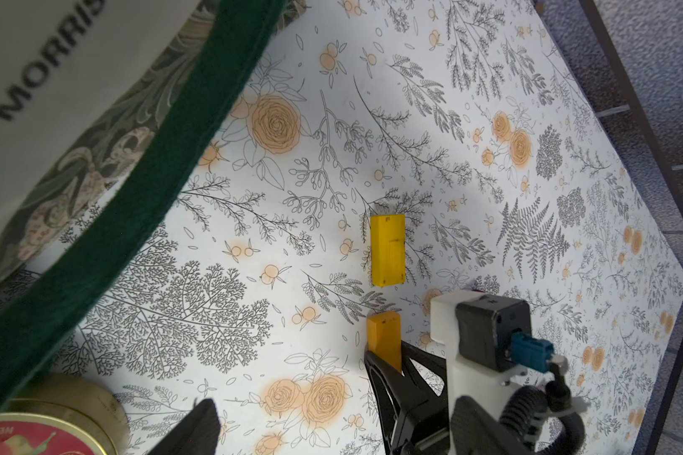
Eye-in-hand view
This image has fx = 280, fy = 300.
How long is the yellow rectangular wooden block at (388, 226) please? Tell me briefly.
Somewhere around 58 mm.
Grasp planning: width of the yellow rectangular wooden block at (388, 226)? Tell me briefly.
Probably around 31 mm.
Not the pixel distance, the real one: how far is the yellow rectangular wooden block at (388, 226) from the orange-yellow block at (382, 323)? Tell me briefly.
About 81 mm.
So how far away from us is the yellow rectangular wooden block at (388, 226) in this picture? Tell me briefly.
Depth: 248 mm.
